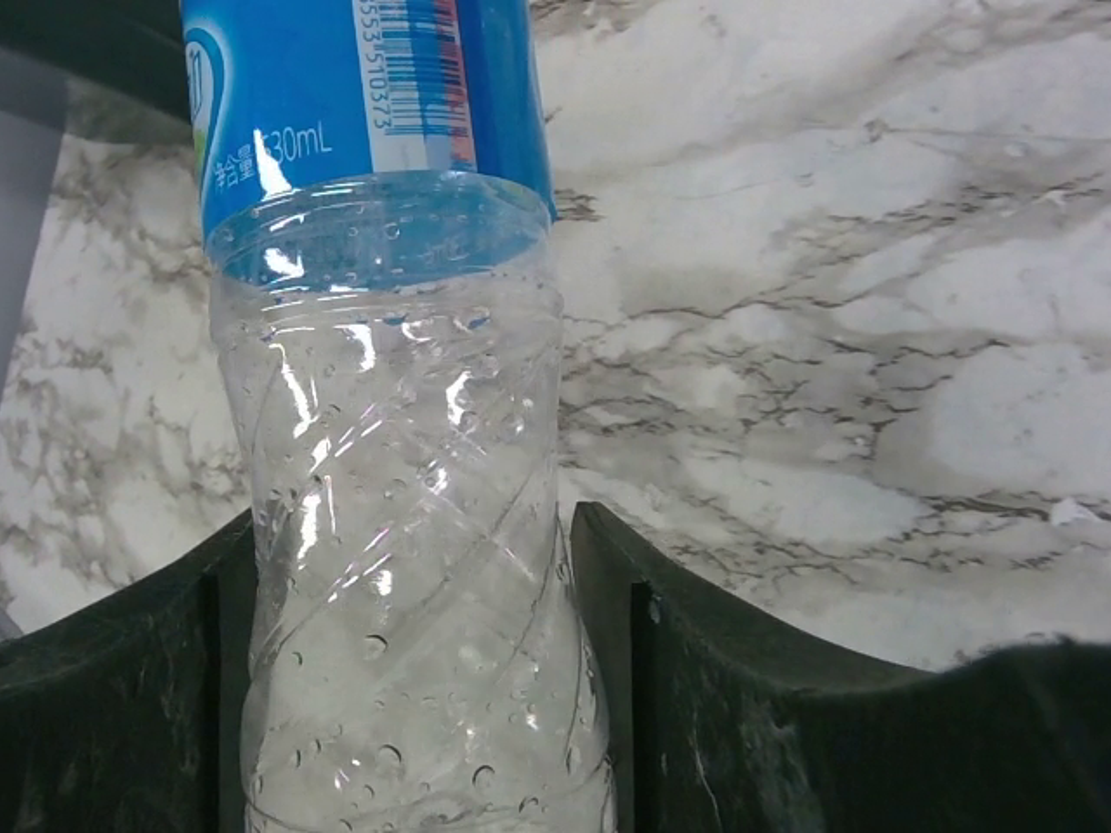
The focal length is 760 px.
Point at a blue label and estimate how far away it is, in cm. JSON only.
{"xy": [358, 87], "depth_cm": 10.0}
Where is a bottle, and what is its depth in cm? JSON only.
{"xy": [424, 710], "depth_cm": 9.7}
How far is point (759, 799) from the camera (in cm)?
6.1
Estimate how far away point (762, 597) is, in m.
0.26
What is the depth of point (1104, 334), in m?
0.21
